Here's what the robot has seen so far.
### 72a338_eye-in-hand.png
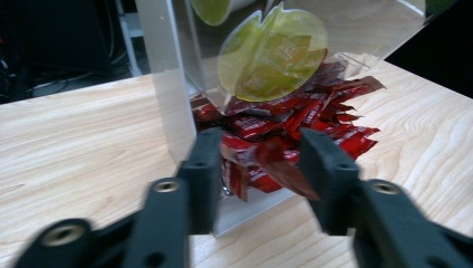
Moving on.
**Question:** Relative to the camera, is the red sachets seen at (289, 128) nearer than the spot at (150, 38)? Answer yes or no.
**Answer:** yes

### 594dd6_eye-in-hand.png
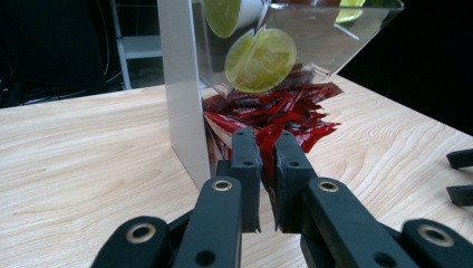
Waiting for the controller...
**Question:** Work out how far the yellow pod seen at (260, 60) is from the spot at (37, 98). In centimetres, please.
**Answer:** 187.0cm

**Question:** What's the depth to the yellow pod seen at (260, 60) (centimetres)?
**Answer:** 17.2cm

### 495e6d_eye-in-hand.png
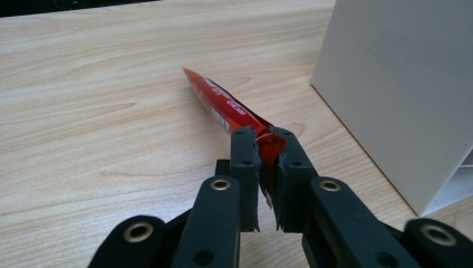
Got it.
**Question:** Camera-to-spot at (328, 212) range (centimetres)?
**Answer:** 6.1cm

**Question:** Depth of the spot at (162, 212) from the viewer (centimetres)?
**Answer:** 13.7cm

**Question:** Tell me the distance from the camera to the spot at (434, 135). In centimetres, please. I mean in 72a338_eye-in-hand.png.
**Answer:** 32.8cm

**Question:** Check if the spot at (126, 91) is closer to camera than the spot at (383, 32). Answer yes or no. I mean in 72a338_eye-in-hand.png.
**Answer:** no

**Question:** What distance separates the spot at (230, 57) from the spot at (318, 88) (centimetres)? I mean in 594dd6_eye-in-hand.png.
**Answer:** 10.2cm

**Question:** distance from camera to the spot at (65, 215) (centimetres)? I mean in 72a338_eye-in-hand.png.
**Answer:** 22.2cm

